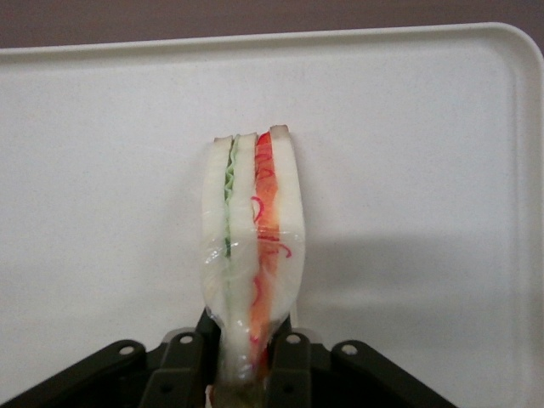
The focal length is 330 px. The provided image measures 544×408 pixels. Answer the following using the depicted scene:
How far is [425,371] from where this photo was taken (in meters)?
0.22

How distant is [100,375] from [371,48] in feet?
0.71

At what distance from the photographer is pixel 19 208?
208 millimetres

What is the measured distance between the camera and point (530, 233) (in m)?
0.21

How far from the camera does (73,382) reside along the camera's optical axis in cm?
9.4

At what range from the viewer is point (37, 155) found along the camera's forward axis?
0.21 metres

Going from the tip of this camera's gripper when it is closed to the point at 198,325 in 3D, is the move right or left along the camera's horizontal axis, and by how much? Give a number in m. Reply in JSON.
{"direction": "left", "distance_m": 0.018}

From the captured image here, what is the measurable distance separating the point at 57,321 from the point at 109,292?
0.04 m

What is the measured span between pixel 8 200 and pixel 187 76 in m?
0.14

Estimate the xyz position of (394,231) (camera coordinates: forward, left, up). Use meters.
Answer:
(0.212, -0.077, -0.015)

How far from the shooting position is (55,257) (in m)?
0.21

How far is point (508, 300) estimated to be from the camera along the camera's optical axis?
214 mm

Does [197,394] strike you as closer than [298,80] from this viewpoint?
Yes

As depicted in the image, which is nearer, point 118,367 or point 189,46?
point 118,367

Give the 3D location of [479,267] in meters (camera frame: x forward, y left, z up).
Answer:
(0.213, -0.134, -0.038)

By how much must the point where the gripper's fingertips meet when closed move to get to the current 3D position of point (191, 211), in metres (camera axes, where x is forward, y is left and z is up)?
(0.046, 0.040, 0.051)

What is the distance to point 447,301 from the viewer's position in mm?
214

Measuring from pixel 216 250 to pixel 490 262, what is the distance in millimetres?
184

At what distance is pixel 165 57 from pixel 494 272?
252 millimetres

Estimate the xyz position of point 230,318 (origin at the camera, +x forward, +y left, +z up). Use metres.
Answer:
(0.122, 0.016, -0.041)

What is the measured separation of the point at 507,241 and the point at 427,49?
13.4 centimetres

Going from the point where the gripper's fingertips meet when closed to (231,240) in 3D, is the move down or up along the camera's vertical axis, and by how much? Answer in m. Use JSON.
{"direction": "up", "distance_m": 0.040}

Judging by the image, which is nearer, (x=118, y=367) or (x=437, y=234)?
(x=118, y=367)

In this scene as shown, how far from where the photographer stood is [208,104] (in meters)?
0.21

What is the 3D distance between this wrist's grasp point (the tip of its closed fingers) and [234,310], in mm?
44
